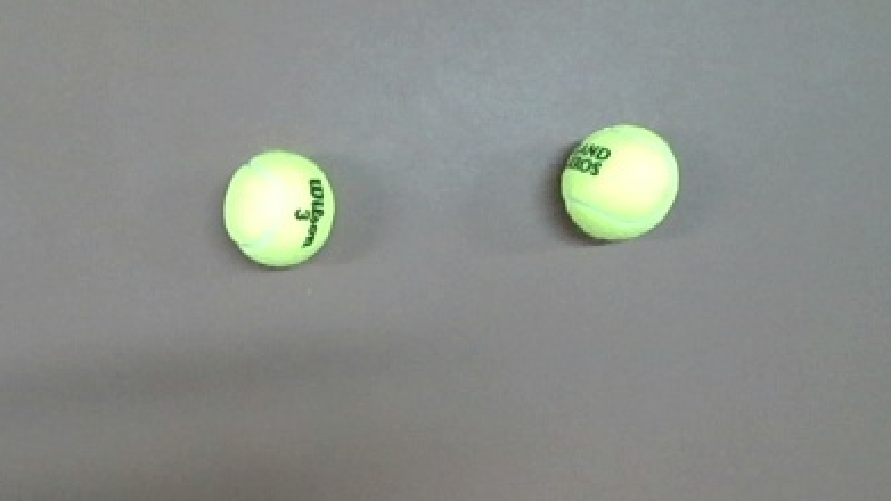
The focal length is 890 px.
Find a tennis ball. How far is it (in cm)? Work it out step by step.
Pixel: (620, 174)
Edge pixels: (561, 183), (677, 183)
Apparent span = 677 - 561 = 116 px
True span ≈ 6.6 cm
Distance from the camera = focal length × true span / apparent span = 890 × 6.6 / 116 = 50.6 cm
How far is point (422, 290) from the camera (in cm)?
57.9
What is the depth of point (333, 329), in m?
0.585
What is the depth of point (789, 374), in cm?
58.2
